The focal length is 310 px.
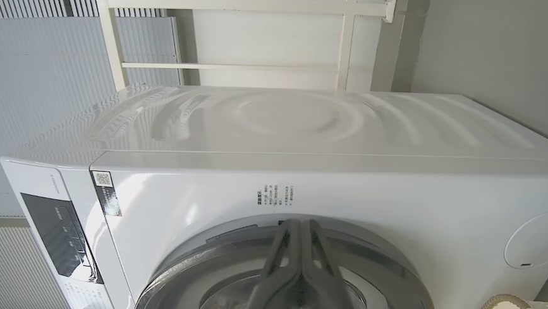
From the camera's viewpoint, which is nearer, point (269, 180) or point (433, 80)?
point (269, 180)

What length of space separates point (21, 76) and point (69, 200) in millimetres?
1148

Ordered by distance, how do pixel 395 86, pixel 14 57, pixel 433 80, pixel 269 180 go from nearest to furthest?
pixel 269 180
pixel 433 80
pixel 395 86
pixel 14 57

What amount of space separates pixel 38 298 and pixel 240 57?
1.824 metres

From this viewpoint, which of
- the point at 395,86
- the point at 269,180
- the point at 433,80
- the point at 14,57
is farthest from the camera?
the point at 14,57

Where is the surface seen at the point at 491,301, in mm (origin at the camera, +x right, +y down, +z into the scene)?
(330, 221, 426)

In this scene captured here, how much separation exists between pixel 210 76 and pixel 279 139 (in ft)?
2.700

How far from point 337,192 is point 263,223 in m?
0.100

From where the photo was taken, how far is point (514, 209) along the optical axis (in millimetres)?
371

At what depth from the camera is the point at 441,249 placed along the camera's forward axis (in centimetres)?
40.3

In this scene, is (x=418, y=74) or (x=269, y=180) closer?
(x=269, y=180)

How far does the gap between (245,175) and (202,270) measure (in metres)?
0.138

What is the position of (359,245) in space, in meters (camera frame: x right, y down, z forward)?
(0.102, 0.108, 0.354)

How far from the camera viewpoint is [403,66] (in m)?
0.971

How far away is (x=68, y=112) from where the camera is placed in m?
1.267

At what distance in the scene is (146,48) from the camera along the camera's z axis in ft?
3.801

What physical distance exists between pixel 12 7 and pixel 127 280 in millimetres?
1219

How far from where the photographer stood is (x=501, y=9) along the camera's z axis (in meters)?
0.609

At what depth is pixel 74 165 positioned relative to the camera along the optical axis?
0.382m

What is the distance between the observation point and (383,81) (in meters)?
1.057

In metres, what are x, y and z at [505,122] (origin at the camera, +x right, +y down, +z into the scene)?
(0.407, -0.057, 0.514)

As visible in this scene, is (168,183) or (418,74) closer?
(168,183)

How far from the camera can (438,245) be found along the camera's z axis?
40.2 cm
